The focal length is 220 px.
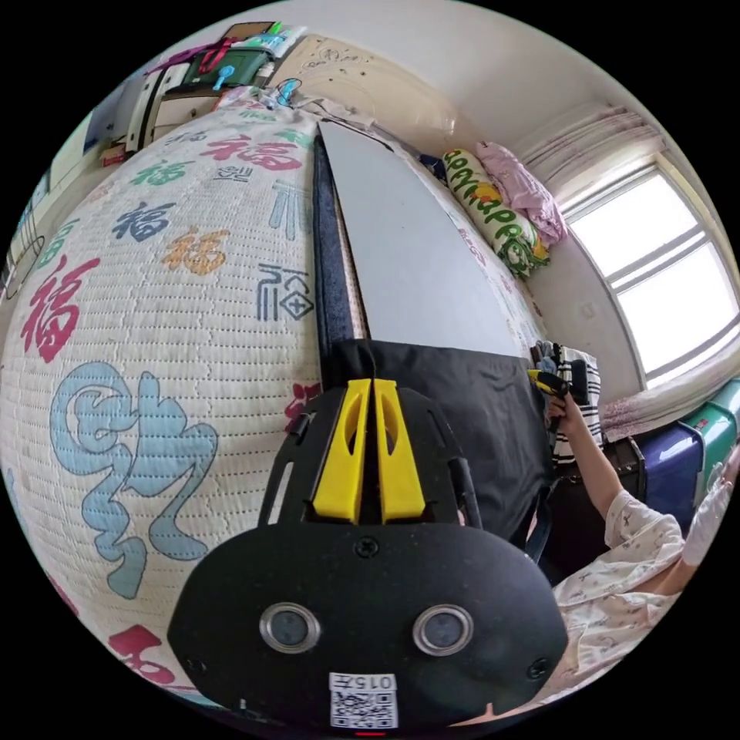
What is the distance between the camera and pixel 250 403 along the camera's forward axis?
191 millimetres

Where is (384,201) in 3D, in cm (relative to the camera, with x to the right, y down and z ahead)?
(3.2, -46.2, 45.9)

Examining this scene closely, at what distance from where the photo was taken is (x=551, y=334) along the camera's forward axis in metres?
1.462

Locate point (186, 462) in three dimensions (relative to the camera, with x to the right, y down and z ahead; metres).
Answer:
(-0.163, 0.074, 0.139)

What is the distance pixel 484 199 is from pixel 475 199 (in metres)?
0.072

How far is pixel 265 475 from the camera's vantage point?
6.97 inches

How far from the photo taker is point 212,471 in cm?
15.0

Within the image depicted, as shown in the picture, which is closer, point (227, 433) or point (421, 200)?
point (227, 433)

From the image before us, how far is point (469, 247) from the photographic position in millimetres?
779

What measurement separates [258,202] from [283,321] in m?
0.243

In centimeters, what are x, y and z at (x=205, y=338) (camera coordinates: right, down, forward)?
(-16.6, -3.9, 17.7)

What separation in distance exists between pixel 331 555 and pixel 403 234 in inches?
21.54

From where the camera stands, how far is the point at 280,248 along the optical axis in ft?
0.831

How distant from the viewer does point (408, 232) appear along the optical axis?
455mm

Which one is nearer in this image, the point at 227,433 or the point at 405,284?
the point at 227,433

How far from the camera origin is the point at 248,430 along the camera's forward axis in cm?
18.1

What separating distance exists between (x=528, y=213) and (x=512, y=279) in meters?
0.538

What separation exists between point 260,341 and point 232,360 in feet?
0.118

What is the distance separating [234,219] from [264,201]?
81 mm

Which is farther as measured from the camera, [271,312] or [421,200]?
[421,200]

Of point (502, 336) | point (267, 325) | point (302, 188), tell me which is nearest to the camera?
point (267, 325)

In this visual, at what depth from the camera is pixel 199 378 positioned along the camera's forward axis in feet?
0.544

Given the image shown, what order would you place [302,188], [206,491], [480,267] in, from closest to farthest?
[206,491] < [302,188] < [480,267]
